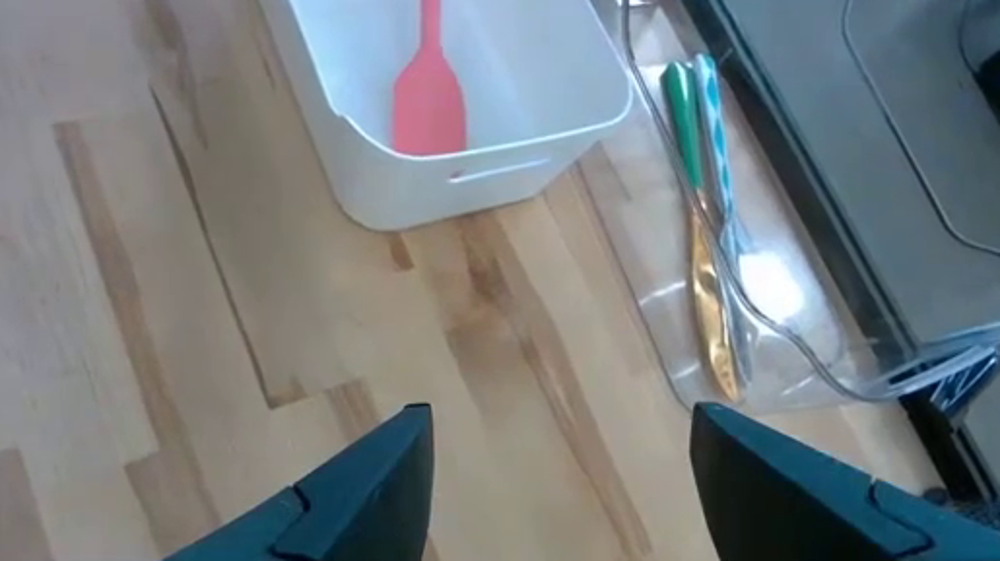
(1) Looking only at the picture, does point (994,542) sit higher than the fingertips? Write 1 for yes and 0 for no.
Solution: 0
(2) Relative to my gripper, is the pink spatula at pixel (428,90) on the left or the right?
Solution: left
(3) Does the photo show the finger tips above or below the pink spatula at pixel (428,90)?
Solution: below
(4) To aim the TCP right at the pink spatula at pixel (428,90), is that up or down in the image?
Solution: up
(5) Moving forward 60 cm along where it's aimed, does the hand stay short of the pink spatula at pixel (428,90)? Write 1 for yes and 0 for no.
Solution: 0
